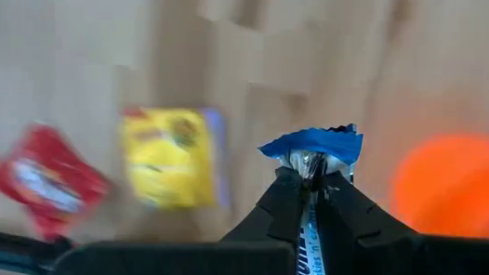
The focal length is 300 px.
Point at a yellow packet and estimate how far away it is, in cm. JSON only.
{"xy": [167, 136], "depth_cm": 23.4}
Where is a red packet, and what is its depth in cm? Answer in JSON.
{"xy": [43, 176], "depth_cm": 25.1}
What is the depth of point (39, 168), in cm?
25.0
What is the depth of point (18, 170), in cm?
25.2
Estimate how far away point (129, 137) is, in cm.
23.7
